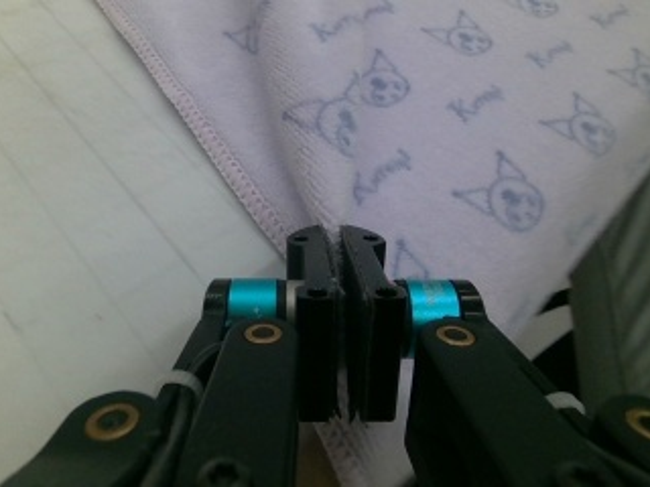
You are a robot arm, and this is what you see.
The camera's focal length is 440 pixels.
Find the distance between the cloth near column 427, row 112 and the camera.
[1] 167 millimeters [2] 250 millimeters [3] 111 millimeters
[1]
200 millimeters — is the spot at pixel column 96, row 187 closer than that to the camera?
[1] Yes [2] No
[1]
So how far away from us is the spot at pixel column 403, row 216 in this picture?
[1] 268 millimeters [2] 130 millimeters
[2]
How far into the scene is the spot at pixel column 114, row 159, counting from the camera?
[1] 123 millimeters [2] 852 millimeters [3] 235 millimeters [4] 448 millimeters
[1]
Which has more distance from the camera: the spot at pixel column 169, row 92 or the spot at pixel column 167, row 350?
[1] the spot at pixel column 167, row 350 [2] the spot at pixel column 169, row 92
[2]
